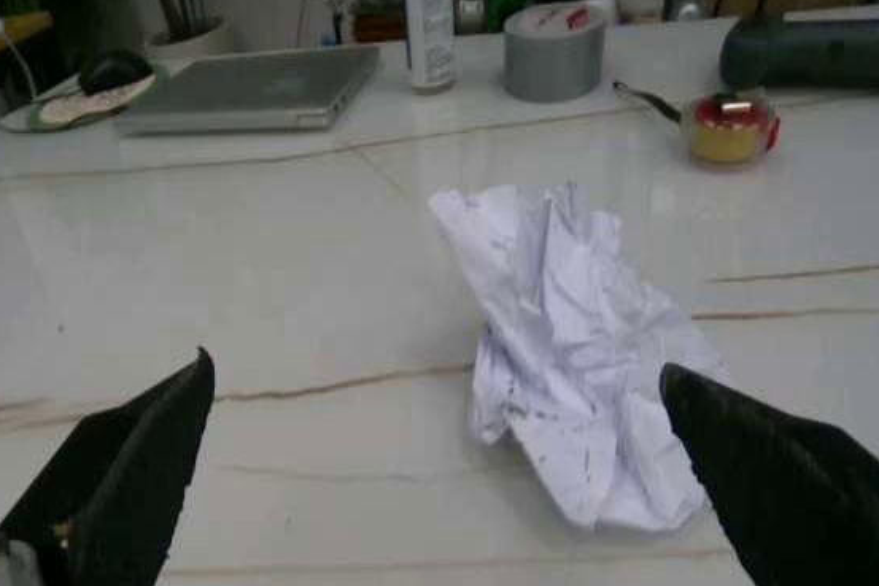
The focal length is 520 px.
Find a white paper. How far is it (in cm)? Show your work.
Pixel: (579, 339)
Edges: (474, 375), (701, 333)
Size in pixels = √((701 − 474)² + (375 − 333)²) = 231 px
Physical size ≈ 12.9 cm
Distance = focal length × physical size / size in pixels = 520 × 12.9 / 231 = 29.0 cm
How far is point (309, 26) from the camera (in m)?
2.458
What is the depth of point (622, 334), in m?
0.275
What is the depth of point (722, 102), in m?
0.406
